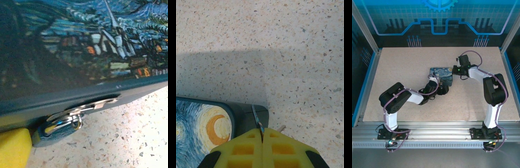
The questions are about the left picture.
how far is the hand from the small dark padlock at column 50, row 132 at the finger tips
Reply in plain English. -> The Euclidean distance from the gripper fingertips to the small dark padlock at column 50, row 132 is 29 millimeters.
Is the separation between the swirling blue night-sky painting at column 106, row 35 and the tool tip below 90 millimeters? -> yes
